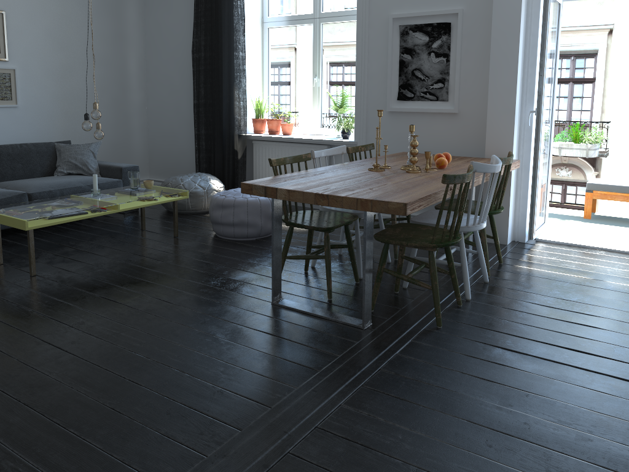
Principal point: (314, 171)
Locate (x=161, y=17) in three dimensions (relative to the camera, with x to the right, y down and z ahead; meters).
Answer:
(-1.89, -1.91, 6.71)

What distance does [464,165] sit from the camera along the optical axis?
4002 mm

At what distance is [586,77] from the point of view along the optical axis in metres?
11.7

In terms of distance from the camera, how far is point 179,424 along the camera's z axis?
1991 mm

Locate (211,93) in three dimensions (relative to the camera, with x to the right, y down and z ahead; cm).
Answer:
(-118, -90, 619)

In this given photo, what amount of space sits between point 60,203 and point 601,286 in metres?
9.61

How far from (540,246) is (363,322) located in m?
2.31

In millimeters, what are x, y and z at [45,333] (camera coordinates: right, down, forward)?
(-1364, 820, 2739)

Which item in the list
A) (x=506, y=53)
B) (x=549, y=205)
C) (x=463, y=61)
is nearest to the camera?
(x=506, y=53)

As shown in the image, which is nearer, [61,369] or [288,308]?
[61,369]

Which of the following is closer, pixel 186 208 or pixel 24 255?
pixel 24 255

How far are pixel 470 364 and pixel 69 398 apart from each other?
5.62 feet

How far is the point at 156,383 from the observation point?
228cm

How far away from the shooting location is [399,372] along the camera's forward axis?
2.38 m

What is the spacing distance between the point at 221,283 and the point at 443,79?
268 cm

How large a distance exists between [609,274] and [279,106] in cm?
396

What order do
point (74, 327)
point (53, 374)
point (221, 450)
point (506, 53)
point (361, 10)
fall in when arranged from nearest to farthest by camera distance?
1. point (221, 450)
2. point (53, 374)
3. point (74, 327)
4. point (506, 53)
5. point (361, 10)

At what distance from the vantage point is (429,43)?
4859 millimetres

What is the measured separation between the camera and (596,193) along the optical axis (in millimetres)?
5423

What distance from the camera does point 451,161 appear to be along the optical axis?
4244 mm

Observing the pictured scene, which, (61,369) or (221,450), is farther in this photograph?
(61,369)

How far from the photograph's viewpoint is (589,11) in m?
11.4

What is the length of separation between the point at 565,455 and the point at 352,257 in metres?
1.81
